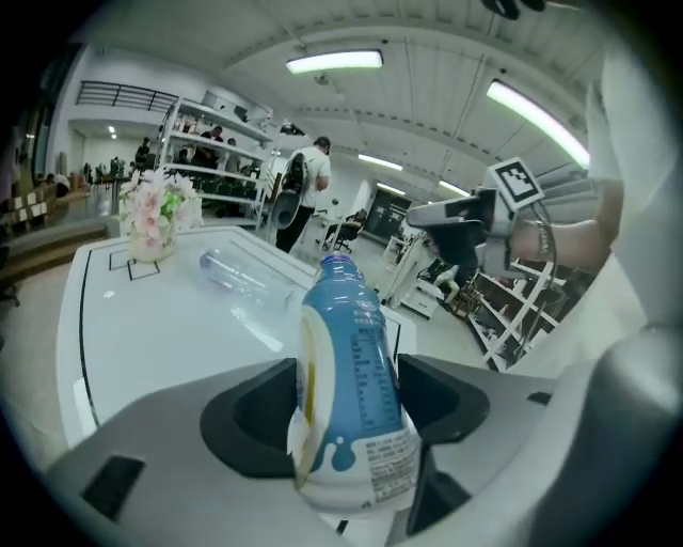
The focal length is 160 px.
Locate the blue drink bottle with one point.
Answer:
[347,363]

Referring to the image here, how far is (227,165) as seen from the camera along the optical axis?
106.33 inches

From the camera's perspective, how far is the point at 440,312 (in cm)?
277.8

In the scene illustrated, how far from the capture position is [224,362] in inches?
6.93

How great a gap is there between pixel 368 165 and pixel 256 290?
6086 mm

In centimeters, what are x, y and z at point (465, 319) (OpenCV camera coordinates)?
(256.0, 87.5, 286.6)

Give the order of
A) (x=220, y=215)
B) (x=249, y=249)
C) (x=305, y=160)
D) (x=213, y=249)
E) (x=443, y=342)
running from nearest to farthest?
(x=213, y=249) → (x=249, y=249) → (x=305, y=160) → (x=443, y=342) → (x=220, y=215)

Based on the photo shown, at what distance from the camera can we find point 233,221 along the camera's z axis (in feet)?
8.578

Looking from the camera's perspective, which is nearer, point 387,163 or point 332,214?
point 332,214

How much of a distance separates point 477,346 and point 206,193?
5.023 m

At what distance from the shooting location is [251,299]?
300mm

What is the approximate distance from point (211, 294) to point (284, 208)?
1.687 m

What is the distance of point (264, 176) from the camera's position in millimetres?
2810

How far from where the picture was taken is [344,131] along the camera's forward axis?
3187 mm

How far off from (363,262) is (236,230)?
3366 millimetres

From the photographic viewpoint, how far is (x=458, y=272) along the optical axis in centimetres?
321.2

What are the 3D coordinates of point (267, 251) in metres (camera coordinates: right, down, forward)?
(-0.266, -0.093, 0.519)

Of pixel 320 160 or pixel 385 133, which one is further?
pixel 385 133
